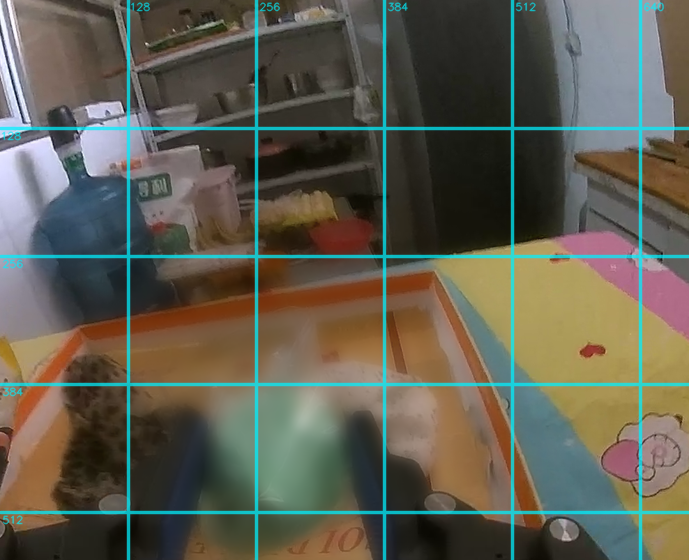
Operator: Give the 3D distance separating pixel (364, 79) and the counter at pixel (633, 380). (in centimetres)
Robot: Pixel (364, 79) and the counter at pixel (633, 380) sit about 180.1 centimetres from each other.
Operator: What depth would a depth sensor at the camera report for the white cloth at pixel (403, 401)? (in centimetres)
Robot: In this image, the depth of the white cloth at pixel (403, 401) is roughly 20.6 centimetres.
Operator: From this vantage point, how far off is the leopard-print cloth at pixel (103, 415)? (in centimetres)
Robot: The depth of the leopard-print cloth at pixel (103, 415) is 16.7 centimetres.
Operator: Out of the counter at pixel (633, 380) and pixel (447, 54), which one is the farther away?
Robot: Looking at the counter at pixel (633, 380) and pixel (447, 54), the one further back is pixel (447, 54).
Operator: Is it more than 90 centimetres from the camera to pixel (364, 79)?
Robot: Yes
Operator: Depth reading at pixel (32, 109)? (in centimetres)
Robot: In this image, the depth of pixel (32, 109) is roughly 96.5 centimetres.
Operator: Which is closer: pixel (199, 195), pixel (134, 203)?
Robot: In this photo, of pixel (199, 195) and pixel (134, 203), the one closer to the camera is pixel (134, 203).
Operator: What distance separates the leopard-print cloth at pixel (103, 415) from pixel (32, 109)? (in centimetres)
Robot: Straight-line distance, the leopard-print cloth at pixel (103, 415) to pixel (32, 109): 128.8 centimetres.
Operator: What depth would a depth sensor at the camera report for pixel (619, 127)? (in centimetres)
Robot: The distance between the camera and pixel (619, 127) comes out to 140.8 centimetres.
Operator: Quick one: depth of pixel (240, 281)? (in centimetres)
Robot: The distance from the camera to pixel (240, 281) is 99.5 centimetres.
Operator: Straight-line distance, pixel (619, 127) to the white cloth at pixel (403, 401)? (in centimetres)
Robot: Measured in 3D, the distance from pixel (619, 127) to the white cloth at pixel (403, 401) is 178.1 centimetres.
